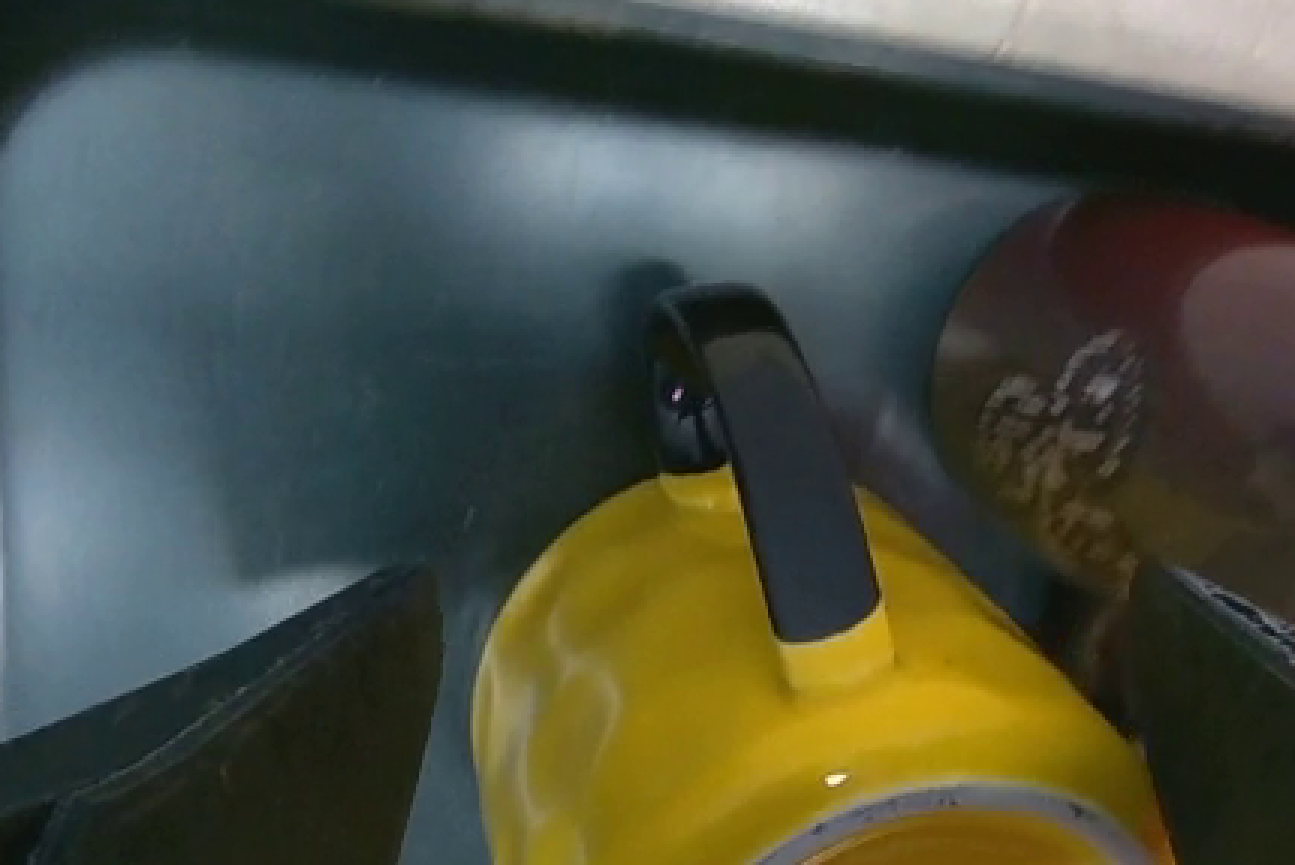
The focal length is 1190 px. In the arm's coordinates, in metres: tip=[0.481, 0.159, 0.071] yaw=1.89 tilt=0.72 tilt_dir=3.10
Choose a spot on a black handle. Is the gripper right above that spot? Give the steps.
Black handle: at (739, 402)
Where the gripper would land: (780, 585)
Offset right in the picture ≈ -0.008 m
Offset up in the picture ≈ 0.026 m
Picture right, in the arm's axes = (cos(yaw), sin(yaw)) = (cos(1.89), sin(1.89)) = (-0.314, 0.949)
Picture up, in the arm's axes = (-sin(yaw), cos(yaw)) = (-0.949, -0.314)
Move = offset right × picture right + offset up × picture up = -0.008 × (-0.314, 0.949) + 0.026 × (-0.949, -0.314) = (-0.022, -0.016) m
Goal = tip + move = (0.481, 0.159) + (-0.022, -0.016) = (0.459, 0.143) m
Length of the move = √((-0.022)² + (-0.016)²) = 0.027 m
Lined up (within 0.02 m)? 0.027 ≥ 0.02, so no
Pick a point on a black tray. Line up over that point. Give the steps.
Black tray: at (236, 260)
Where the gripper would land: (780, 585)
Offset right in the picture ≈ -0.066 m
Offset up in the picture ≈ 0.039 m
Picture right, in the arm's axes = (cos(yaw), sin(yaw)) = (cos(1.89), sin(1.89)) = (-0.314, 0.949)
Picture up, in the arm's axes = (-sin(yaw), cos(yaw)) = (-0.949, -0.314)
Move = offset right × picture right + offset up × picture up = -0.066 × (-0.314, 0.949) + 0.039 × (-0.949, -0.314) = (-0.016, -0.075) m
Goal = tip + move = (0.481, 0.159) + (-0.016, -0.075) = (0.465, 0.084) m
Length of the move = √((-0.016)² + (-0.075)²) = 0.077 m
Already lined up (within 0.02 m)? 0.077 ≥ 0.02, so no
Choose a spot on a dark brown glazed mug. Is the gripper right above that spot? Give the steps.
Dark brown glazed mug: at (1212, 393)
Where the gripper would land: (780, 585)
Offset right in the picture ≈ 0.054 m
Offset up in the picture ≈ 0.024 m
Picture right, in the arm's axes = (cos(yaw), sin(yaw)) = (cos(1.89), sin(1.89)) = (-0.314, 0.949)
Picture up, in the arm's axes = (-sin(yaw), cos(yaw)) = (-0.949, -0.314)
Move = offset right × picture right + offset up × picture up = 0.054 × (-0.314, 0.949) + 0.024 × (-0.949, -0.314) = (-0.040, 0.044) m
Goal = tip + move = (0.481, 0.159) + (-0.040, 0.044) = (0.441, 0.203) m
Length of the move = √((-0.040)² + 0.044²) = 0.059 m
Lined up (within 0.02 m)? 0.059 ≥ 0.02, so no
